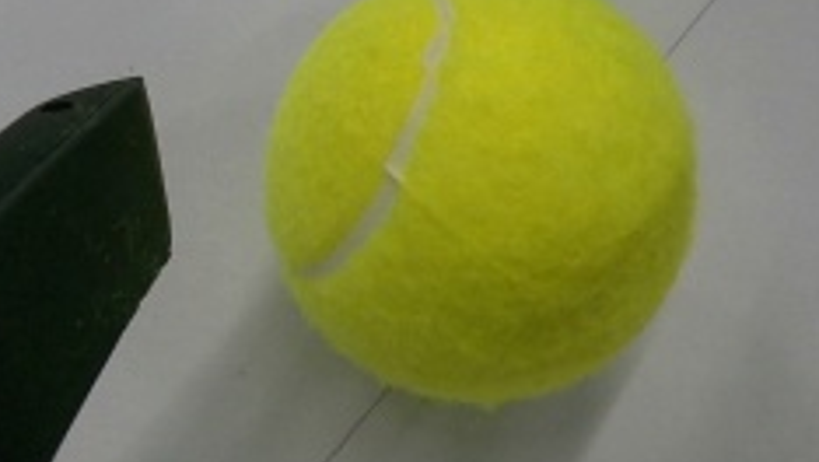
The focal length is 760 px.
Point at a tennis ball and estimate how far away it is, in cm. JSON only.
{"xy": [481, 155], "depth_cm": 8.8}
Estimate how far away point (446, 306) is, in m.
0.09
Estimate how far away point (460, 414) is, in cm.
13.7
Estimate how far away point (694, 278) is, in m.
0.16
